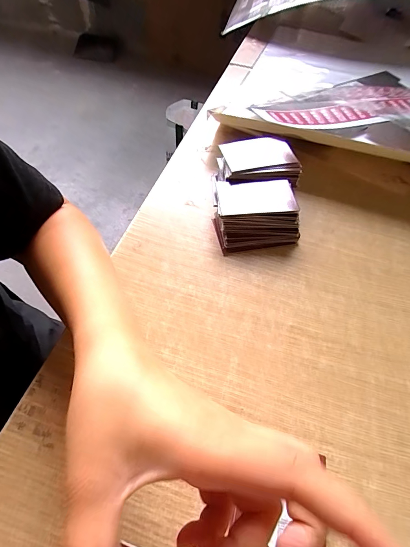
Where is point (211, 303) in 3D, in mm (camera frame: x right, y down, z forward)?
(6, 30, 295)

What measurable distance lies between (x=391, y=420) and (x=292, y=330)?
10.2 cm

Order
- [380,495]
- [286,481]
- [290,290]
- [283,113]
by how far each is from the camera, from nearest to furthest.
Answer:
[286,481]
[380,495]
[290,290]
[283,113]

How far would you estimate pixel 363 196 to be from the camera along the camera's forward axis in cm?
41.9

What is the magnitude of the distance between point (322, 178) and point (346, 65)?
1.112ft

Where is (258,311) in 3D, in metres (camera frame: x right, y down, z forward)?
(0.051, 0.036, 0.292)

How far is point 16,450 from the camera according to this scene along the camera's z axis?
0.22 m

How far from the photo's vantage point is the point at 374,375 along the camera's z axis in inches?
10.37

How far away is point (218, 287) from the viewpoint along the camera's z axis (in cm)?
30.5

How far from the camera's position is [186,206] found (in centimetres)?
36.3

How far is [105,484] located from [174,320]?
0.559ft

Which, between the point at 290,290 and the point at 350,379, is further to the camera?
the point at 290,290

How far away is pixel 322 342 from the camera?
278 millimetres

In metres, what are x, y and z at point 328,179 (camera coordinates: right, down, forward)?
(0.172, -0.132, 0.425)

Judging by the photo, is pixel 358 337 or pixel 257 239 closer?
pixel 358 337

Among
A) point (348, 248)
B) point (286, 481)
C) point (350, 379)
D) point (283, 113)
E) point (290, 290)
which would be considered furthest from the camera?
point (283, 113)

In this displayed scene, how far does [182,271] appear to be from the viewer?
31.4cm

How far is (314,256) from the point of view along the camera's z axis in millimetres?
335

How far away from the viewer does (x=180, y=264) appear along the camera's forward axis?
12.57 inches

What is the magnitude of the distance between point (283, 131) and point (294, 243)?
0.545 ft

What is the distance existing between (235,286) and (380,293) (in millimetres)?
149

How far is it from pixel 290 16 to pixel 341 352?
2.471 feet
